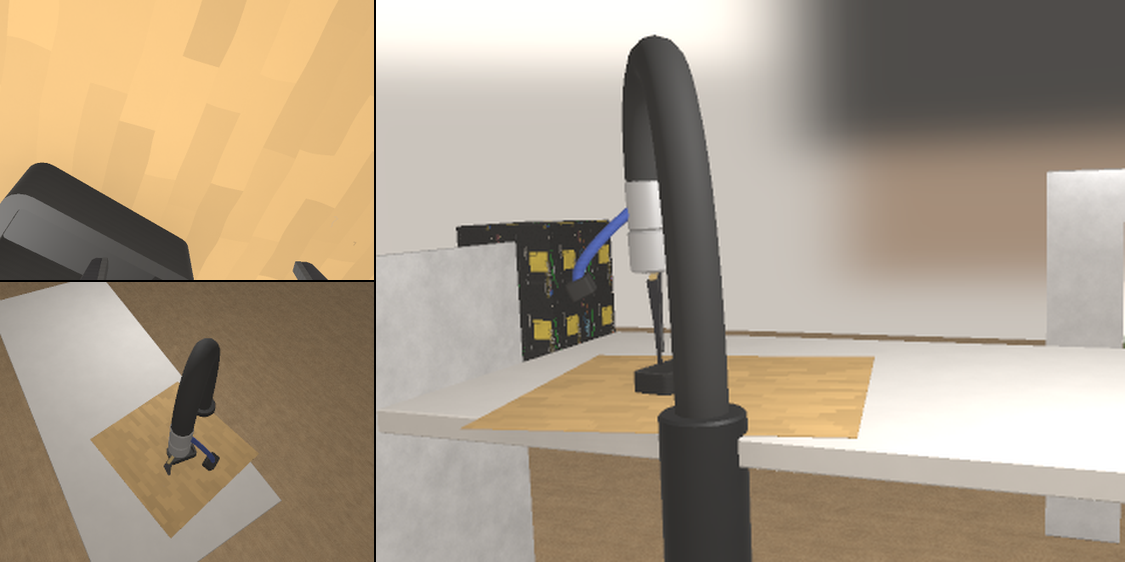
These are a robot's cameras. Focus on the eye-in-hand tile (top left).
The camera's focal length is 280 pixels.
The distance from the camera to the tray at 60,257 is 13.6 cm.
The depth at the point at 265,206 is 14.2 cm.
The z-distance from the camera to the point at 145,7 is 10.2 cm.
A string stretched from the point at 193,240 to the point at 145,7 would measure 11.0 cm.
The point at 193,240 is farther from the camera than the point at 174,109 by 2.8 cm.
Comparing the point at 370,170 and the point at 10,136, the smaller distance from the camera belongs to the point at 10,136.
The camera is separated from the point at 353,85 by 12.4 cm.
The actual distance between the point at 370,170 and the tray at 60,257 is close to 15.5 cm.
